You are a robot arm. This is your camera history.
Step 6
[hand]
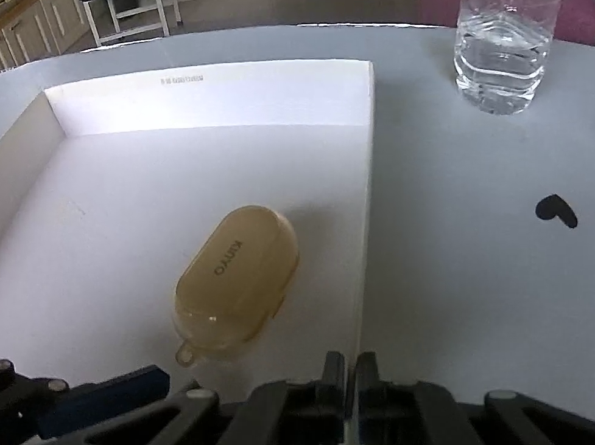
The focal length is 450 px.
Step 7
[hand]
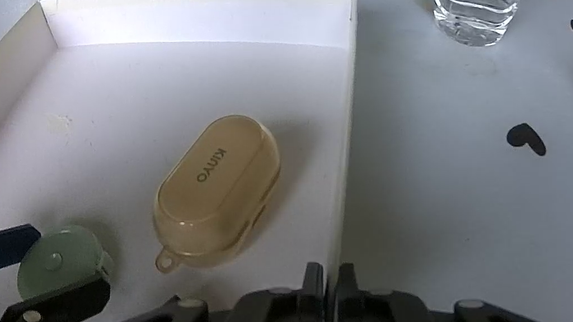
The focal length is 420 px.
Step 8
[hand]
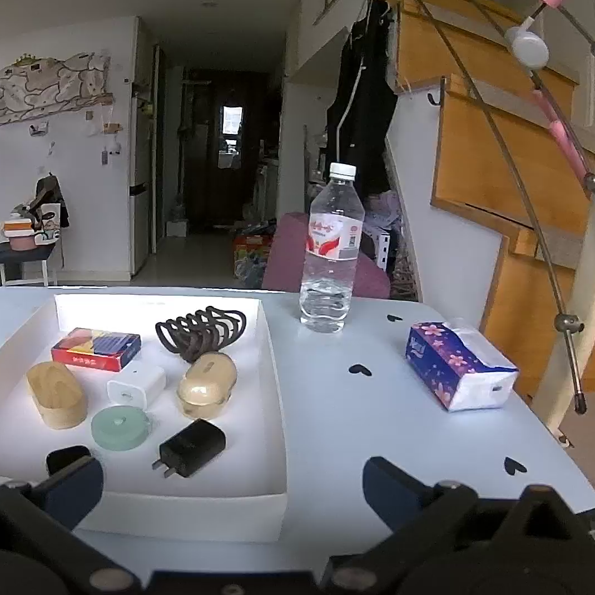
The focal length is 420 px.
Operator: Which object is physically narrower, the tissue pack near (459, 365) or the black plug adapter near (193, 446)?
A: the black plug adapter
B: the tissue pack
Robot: A
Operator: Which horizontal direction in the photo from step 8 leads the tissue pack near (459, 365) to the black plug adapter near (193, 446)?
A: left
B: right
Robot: A
